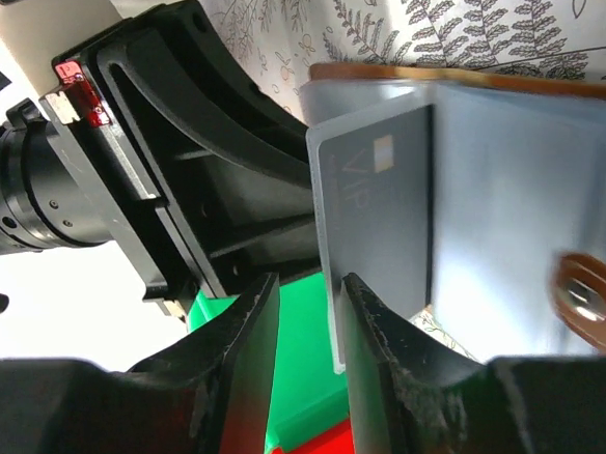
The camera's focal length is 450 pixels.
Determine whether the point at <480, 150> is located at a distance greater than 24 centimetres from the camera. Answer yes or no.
no
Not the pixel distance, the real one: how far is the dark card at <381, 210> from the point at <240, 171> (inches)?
about 2 inches
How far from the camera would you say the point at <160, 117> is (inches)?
about 6 inches
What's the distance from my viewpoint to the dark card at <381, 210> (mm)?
about 152 millimetres
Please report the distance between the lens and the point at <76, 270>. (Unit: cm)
about 78 centimetres
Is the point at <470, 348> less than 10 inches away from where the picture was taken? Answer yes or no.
yes
